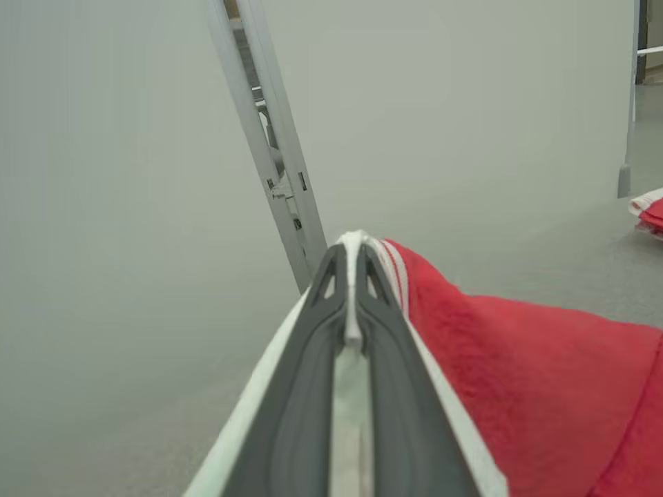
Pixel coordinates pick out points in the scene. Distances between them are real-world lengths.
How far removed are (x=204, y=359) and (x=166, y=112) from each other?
44.2 cm

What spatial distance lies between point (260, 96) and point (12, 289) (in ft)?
1.584

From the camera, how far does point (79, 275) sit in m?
0.532

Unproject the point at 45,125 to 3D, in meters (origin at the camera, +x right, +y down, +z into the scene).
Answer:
(-0.398, -0.172, 0.458)

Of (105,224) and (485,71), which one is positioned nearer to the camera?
(105,224)

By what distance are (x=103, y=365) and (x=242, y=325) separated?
0.788 feet

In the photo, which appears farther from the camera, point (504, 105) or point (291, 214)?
point (504, 105)

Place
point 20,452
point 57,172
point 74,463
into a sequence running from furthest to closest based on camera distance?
point 20,452
point 57,172
point 74,463

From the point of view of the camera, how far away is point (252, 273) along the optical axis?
634 millimetres

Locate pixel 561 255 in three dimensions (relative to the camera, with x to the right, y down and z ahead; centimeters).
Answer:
(28.9, 0.8, 41.2)

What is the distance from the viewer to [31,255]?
500mm

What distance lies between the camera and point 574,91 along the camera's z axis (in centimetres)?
75.2

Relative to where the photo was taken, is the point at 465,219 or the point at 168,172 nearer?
the point at 168,172

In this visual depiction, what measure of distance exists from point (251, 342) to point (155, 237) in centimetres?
27.0

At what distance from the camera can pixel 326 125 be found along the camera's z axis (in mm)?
581

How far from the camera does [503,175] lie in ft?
2.463

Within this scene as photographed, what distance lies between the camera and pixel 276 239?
0.629 meters

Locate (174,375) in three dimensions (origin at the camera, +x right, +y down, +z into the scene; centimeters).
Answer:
(-29.4, 23.8, 64.1)

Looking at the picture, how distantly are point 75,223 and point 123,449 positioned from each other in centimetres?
35.6

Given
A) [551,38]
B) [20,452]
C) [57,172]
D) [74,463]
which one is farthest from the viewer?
[551,38]

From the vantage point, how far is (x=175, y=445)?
0.983 feet

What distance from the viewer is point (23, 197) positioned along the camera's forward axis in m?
0.475

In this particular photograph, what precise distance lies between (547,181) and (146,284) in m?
0.906
